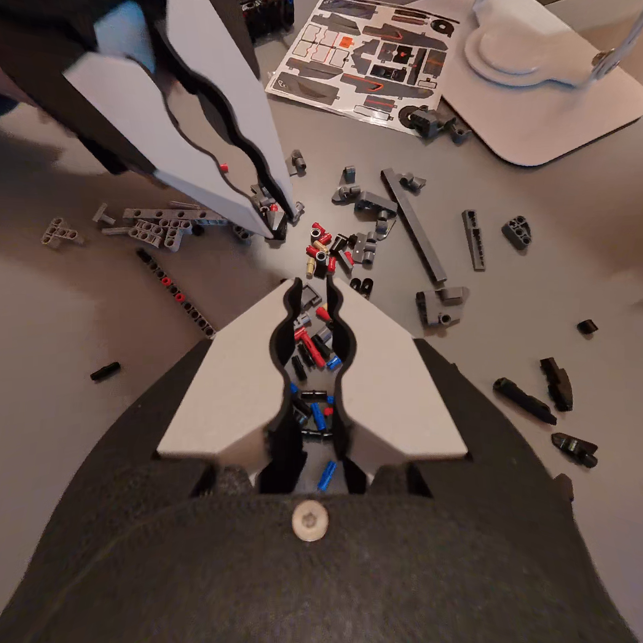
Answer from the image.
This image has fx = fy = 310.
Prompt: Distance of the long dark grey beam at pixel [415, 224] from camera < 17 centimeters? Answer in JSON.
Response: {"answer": false}

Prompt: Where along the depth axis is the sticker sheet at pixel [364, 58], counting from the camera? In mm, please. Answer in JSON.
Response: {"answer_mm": 284}

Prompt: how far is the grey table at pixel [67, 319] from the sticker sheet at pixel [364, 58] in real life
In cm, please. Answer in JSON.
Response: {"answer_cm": 33.8}

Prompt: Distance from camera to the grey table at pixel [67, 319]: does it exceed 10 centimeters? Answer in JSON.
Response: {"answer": true}

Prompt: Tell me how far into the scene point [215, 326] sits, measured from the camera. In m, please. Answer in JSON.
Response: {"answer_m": 0.205}

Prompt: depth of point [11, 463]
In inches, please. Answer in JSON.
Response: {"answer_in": 6.9}

